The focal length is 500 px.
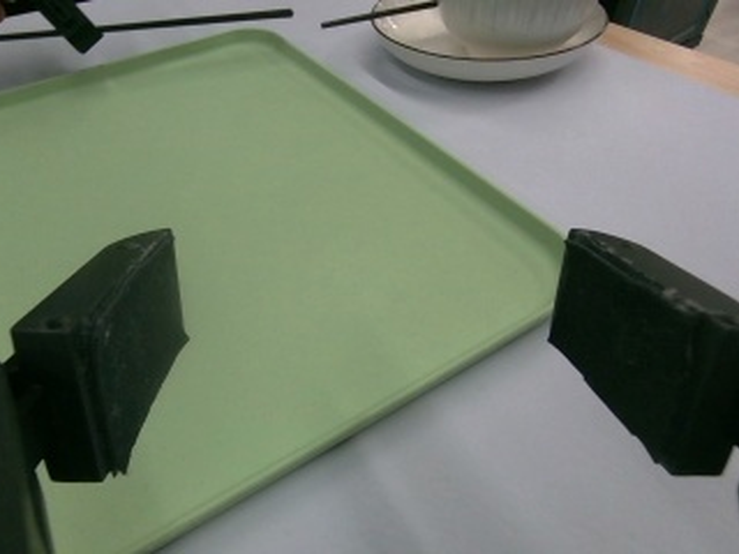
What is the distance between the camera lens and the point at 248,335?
0.221 m

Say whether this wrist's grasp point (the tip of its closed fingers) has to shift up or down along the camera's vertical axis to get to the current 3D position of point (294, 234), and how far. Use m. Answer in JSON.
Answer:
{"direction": "up", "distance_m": 0.029}

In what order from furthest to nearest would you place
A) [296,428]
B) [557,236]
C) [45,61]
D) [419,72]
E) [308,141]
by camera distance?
[45,61]
[419,72]
[308,141]
[557,236]
[296,428]

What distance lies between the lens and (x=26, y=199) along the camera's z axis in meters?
0.292

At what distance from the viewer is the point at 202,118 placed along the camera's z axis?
349 mm

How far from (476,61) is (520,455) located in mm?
268

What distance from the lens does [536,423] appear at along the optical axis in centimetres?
19.3

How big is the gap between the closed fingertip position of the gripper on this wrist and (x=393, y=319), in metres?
0.115

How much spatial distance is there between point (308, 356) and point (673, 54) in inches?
15.68

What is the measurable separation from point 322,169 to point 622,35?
315 mm

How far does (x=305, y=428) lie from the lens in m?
0.190

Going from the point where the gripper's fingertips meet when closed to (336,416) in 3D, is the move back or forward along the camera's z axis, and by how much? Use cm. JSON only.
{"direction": "forward", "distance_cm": 8.1}

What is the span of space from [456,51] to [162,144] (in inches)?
9.32

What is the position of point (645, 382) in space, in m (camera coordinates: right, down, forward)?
(0.044, 0.017, 0.083)

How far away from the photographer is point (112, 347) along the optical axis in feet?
0.239

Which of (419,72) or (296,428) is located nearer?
(296,428)

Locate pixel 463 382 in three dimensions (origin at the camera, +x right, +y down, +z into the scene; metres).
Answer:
(0.038, 0.043, 0.207)

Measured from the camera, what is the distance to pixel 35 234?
27.0 cm

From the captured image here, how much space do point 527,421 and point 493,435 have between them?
15mm

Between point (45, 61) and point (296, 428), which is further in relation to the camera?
point (45, 61)

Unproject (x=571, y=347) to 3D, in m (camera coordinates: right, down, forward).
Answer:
(0.040, 0.014, 0.101)

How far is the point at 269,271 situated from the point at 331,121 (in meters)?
0.143

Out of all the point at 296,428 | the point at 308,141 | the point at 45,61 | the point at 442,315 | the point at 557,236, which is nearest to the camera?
the point at 296,428

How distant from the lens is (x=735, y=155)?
0.313 m

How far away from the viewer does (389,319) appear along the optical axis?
0.226 metres

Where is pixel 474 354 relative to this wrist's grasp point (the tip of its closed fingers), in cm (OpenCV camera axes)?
(4.0, 2.5, 9.2)

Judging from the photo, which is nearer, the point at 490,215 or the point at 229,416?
the point at 229,416
